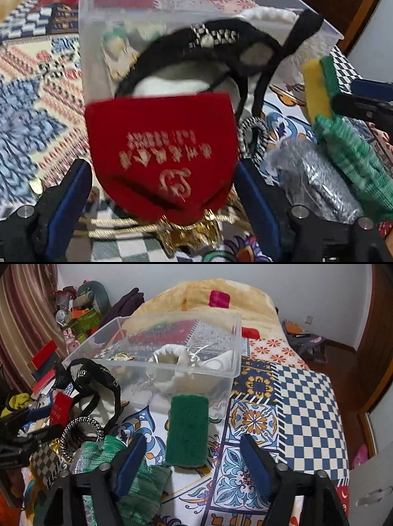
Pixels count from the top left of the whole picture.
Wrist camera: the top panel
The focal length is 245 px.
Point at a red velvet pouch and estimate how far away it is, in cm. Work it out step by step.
Pixel: (163, 148)
Endpoints: (159, 96), (166, 219)
Size in the image = sqrt((166 - 159)**2 + (219 - 96)**2) = 123 px
Actual size ~ 6.0 cm
Depth = focal length * actual size / size in the image = 245 * 6.0 / 123 = 12.0 cm
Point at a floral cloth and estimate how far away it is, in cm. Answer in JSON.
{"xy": [120, 50], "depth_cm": 14.5}
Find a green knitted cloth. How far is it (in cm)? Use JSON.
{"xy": [358, 165], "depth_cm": 11.8}
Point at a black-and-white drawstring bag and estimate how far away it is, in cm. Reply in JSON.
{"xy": [211, 50], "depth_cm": 13.6}
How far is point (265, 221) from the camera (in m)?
0.068
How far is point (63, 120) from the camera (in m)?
0.163
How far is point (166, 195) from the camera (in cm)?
10.3
